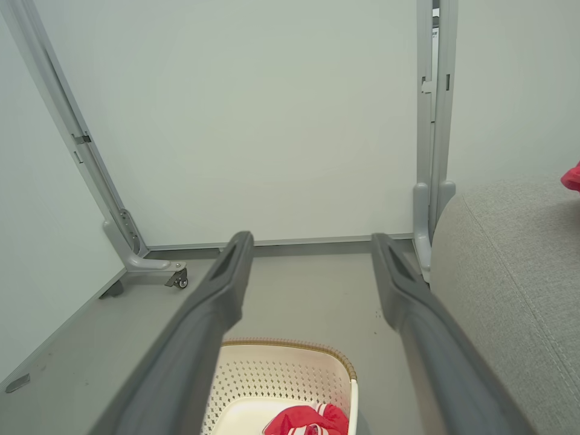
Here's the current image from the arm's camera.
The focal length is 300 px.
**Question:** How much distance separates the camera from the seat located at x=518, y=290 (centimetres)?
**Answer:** 30.1 cm

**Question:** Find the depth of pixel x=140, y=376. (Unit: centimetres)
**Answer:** 5.9 cm

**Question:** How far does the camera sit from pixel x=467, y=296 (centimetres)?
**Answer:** 37.2 cm

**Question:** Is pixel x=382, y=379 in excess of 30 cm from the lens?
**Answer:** Yes

